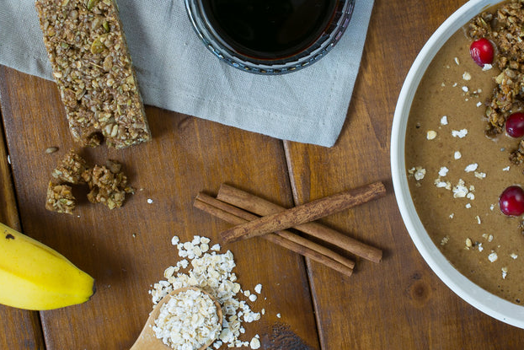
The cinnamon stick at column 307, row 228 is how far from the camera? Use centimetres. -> Estimated at 29.5 centimetres.
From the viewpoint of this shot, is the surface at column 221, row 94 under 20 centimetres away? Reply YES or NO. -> NO
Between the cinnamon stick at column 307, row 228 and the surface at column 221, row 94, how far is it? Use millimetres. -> approx 77 millimetres
